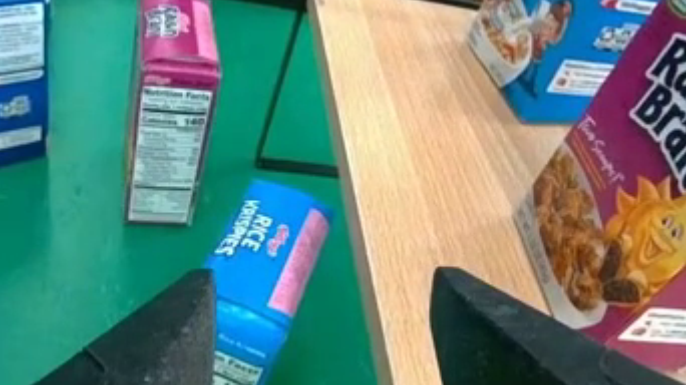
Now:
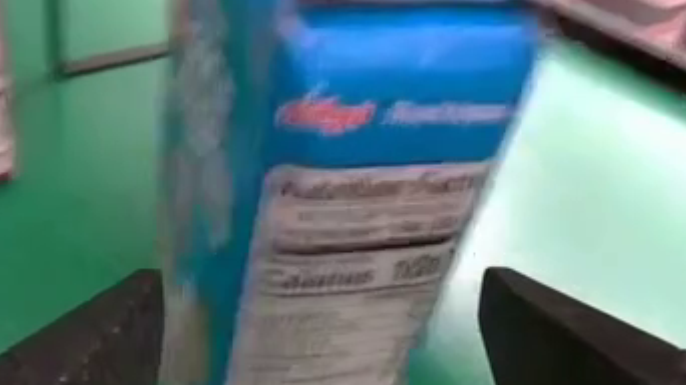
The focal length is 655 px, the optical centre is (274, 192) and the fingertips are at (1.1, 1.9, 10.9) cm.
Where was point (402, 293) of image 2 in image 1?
out of view
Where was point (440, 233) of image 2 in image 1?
[249, 384]
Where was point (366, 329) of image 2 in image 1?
out of view
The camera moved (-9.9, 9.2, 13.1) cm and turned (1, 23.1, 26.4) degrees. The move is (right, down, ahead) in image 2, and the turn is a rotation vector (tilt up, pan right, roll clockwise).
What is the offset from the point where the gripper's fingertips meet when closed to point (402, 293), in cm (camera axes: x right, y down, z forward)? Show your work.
Match in image 1: out of view, so can't triangulate
Depth ≈ 11.0 cm
Right of the camera = (x - centre x) · depth / focal length = (402 - 274) · 11.0 / 655 = 2.1 cm
Down from the camera = (y - centre y) · depth / focal length = (293 - 192) · 11.0 / 655 = 1.7 cm
From the fingertips = (right, down, depth) - fingertips = (2.1, 1.7, 11.0) - (1.1, 1.9, 10.9) = (1.0, -0.2, 0.1) cm
Between the fingers? yes
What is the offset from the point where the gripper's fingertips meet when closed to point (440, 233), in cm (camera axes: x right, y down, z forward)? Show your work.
Match in image 1: (249, 384)
Lens distortion: small
With the camera's turn undone = (249, 384) rotated by (-1, -23.1, -26.4) degrees = (78, 464)
Parallax in x = 78 - 440 = -362 px
Pixels from centre = 78 - 274 = -196 px
Depth = (focal length · move right - pixels from centre · move ahead) / parallax = (655 · (-9.9) - (-196) · 13.1) / (-362) = (-6484.5 - (-2567.6)) / (-362) = -3916.9 / (-362) = 10.8 cm
Right of the camera = (x - centre x) · depth / focal length = (440 - 274) · 10.8 / 655 = 2.7 cm
Down from the camera = (y - centre y) · depth / focal length = (233 - 192) · 10.8 / 655 = 0.7 cm
From the fingertips = (right, down, depth) - fingertips = (2.7, 0.7, 10.8) - (1.1, 1.9, 10.9) = (1.6, -1.2, -0.1) cm
Between the fingers? maybe
